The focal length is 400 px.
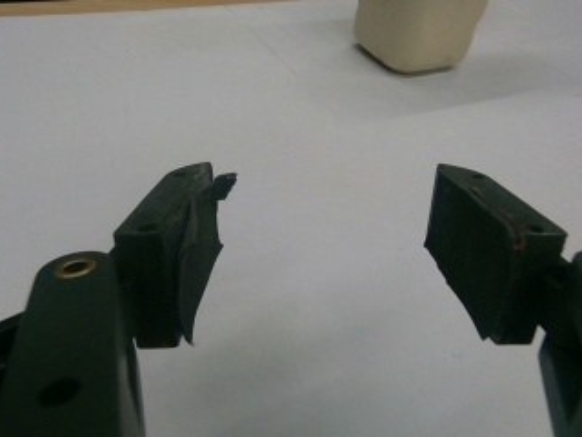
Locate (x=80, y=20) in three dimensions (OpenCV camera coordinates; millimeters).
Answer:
(-180, -170, 343)

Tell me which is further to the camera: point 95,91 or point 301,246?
point 95,91

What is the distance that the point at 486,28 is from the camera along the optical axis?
419mm

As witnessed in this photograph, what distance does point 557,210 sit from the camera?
8.56 inches

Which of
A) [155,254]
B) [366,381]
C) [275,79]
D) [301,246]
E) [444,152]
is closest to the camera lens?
[155,254]

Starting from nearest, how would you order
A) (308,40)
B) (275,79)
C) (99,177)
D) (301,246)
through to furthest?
(301,246)
(99,177)
(275,79)
(308,40)

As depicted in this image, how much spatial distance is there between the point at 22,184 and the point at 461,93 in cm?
29.9

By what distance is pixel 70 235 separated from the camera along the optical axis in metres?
0.18

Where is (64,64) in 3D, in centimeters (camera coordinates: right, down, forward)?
(-16.2, -11.0, 28.7)

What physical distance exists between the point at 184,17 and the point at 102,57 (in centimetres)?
10.5

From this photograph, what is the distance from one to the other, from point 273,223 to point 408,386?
0.308ft

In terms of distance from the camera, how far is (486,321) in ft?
0.28

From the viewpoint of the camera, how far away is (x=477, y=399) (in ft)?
0.46

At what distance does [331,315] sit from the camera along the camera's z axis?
0.526ft

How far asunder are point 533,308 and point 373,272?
9.9cm

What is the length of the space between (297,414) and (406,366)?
0.147 ft

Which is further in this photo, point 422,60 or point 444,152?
point 422,60

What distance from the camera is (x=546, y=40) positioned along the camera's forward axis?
408 millimetres

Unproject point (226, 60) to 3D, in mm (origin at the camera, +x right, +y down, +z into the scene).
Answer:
(-51, -124, 312)

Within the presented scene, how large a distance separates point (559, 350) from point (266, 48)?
0.32 meters

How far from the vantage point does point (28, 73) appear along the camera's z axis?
273 mm

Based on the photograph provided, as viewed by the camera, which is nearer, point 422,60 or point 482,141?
point 482,141

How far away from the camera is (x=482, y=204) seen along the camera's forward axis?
0.09 metres
